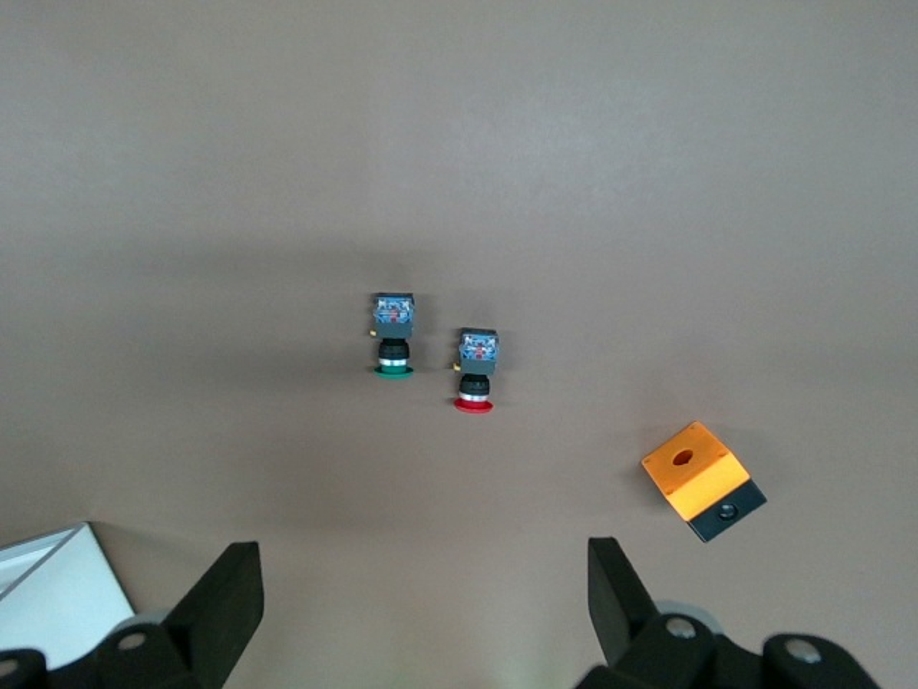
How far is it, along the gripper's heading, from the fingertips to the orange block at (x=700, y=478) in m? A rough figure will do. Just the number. 0.33
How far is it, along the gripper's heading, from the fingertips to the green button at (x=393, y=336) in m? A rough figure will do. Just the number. 0.36
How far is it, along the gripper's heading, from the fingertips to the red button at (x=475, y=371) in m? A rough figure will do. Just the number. 0.36
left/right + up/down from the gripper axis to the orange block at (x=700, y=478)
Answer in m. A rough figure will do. right by 0.23; down by 0.10
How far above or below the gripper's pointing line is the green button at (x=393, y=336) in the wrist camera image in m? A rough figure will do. up by 0.03
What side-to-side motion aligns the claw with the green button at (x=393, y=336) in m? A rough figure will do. left by 0.05
